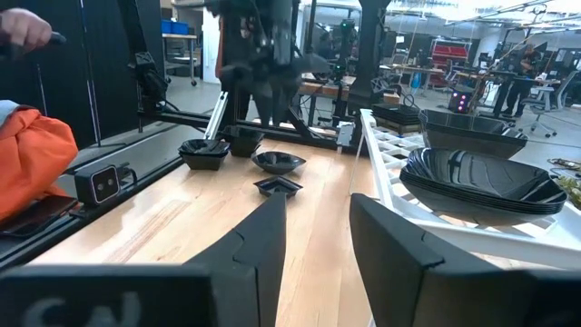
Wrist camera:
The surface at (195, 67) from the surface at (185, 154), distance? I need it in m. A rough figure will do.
Around 3.9 metres.
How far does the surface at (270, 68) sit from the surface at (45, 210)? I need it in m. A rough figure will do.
Around 0.4 metres.
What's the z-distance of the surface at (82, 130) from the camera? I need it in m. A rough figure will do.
Around 2.3 metres.
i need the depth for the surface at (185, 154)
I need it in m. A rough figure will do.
Around 0.6 metres.
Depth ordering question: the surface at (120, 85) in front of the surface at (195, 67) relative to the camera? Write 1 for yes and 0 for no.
1
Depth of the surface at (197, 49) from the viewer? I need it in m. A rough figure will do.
Around 4.0 metres.
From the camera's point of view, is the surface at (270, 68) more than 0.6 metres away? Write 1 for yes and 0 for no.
0
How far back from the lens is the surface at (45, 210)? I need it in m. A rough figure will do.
Around 0.4 metres.
